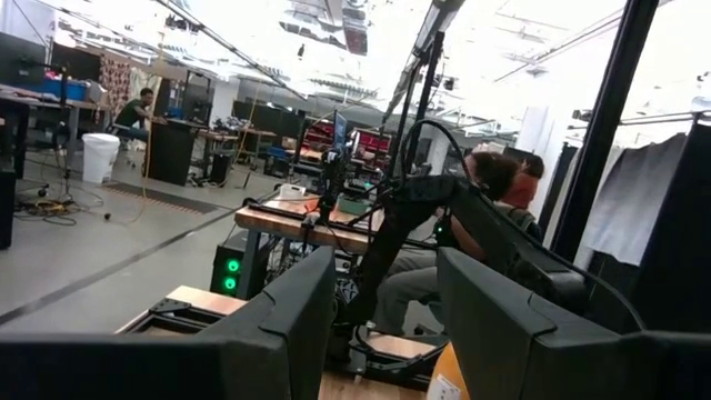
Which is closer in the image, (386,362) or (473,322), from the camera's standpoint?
(473,322)

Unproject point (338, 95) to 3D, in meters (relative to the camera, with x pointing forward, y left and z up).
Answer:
(5.480, 0.298, 1.644)

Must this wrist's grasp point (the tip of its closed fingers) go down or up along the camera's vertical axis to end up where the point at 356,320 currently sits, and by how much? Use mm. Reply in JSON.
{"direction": "down", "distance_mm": 202}

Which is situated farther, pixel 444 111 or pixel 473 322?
pixel 444 111

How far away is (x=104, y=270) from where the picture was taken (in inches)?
101.94

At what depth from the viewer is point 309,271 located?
0.09 m

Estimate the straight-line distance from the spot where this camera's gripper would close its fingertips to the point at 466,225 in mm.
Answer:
398

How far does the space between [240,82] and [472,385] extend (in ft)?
19.86

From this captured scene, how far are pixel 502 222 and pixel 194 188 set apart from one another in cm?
561.0

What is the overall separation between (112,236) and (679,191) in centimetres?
413.2

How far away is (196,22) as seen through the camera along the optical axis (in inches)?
201.91

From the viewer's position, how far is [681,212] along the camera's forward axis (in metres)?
1.92

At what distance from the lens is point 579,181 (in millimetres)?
636

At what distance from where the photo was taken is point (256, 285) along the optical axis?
7.143ft

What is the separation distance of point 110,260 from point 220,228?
1370mm

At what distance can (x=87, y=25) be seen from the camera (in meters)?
4.86

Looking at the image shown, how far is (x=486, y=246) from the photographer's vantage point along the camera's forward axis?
17.65 inches

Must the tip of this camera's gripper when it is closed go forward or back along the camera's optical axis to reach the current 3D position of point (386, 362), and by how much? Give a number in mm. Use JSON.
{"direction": "forward", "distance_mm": 631}

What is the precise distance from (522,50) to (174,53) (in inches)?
191.85

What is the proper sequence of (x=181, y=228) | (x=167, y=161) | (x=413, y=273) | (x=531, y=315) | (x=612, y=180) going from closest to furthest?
(x=531, y=315), (x=413, y=273), (x=612, y=180), (x=181, y=228), (x=167, y=161)

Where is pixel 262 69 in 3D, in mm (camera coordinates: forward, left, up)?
(5414, 1437, 2015)

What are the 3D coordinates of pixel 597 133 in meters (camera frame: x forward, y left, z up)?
(0.621, -0.417, 0.120)

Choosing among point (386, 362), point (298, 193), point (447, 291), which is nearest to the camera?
point (447, 291)

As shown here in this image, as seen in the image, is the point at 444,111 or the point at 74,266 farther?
the point at 444,111

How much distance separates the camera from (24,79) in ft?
11.17

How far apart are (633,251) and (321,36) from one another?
459.2cm

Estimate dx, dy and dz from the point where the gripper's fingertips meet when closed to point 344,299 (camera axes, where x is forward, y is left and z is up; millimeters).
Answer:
(565, 34, -162)
